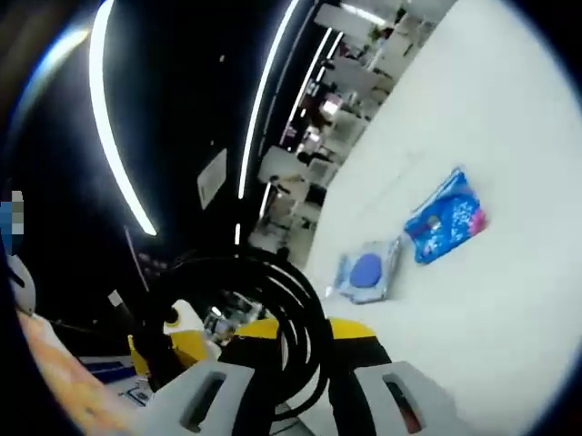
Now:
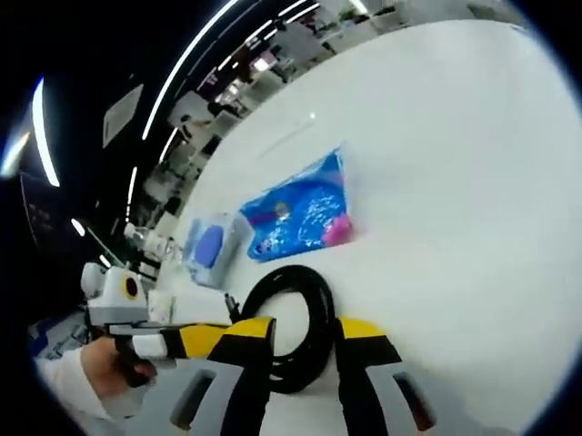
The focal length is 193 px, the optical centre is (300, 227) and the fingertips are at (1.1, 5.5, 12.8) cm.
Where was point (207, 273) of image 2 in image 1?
[371, 291]
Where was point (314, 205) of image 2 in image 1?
[456, 211]
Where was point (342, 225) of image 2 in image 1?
[480, 218]
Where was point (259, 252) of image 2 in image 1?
[423, 257]
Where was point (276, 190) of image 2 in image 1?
[427, 207]
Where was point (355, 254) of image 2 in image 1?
[491, 235]
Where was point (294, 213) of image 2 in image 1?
[443, 221]
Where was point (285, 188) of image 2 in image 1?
[433, 204]
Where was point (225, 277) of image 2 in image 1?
[391, 288]
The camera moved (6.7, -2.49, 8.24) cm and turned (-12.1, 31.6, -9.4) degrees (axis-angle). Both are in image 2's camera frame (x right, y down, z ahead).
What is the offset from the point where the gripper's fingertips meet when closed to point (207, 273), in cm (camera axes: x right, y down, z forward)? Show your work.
Same point in image 1: (371, 291)
Lens distortion: too large to triangulate
Depth ≈ 27.1 cm
Right of the camera ≈ -14.6 cm
Down from the camera ≈ 7.3 cm
From the fingertips = (right, down, depth) − fingertips = (-14.6, 7.3, 27.1) − (1.1, 5.5, 12.8) = (-15.7, 1.8, 14.3) cm
Between the fingers? no
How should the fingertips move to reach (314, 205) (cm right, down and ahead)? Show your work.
Same point in image 1: (456, 211)
Lens distortion: too large to triangulate
Depth ≈ 18.1 cm
Right of the camera = (x − centre x) × depth ÷ focal length = (314 − 300) × 18.1 ÷ 193 = 1.3 cm
Down from the camera = (y − centre y) × depth ÷ focal length = (205 − 227) × 18.1 ÷ 193 = -2.1 cm
From the fingertips = (right, down, depth) − fingertips = (1.3, -2.1, 18.1) − (1.1, 5.5, 12.8) = (0.2, -7.6, 5.3) cm
Between the fingers? no
